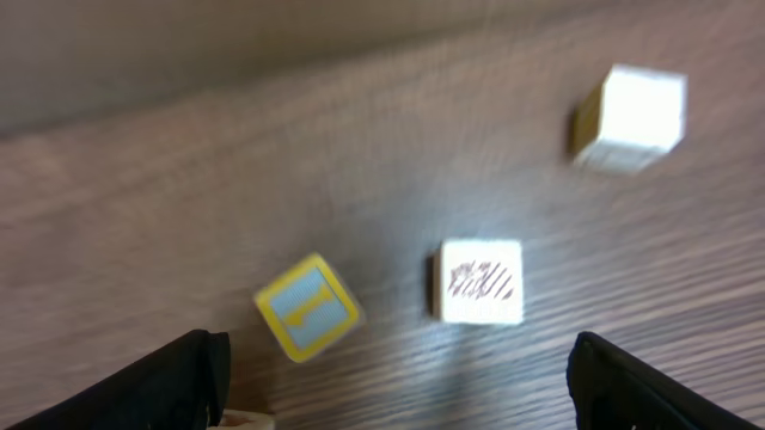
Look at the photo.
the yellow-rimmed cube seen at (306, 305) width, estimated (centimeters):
3
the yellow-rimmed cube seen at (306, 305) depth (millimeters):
145
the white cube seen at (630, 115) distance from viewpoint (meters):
0.16
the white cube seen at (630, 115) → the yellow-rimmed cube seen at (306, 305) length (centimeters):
15
